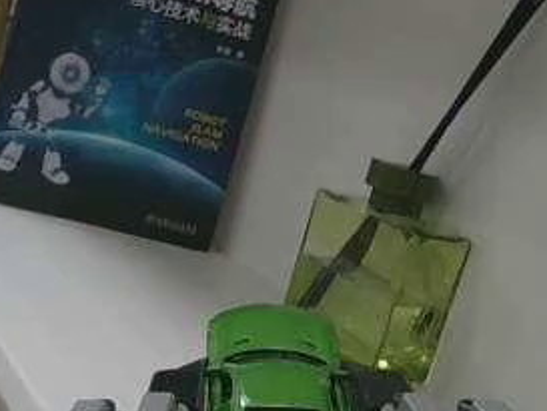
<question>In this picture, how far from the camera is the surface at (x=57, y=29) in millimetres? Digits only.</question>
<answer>526</answer>
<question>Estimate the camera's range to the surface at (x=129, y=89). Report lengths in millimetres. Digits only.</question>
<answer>547</answer>
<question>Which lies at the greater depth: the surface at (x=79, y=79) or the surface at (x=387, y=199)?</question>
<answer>surface at (x=79, y=79)</answer>
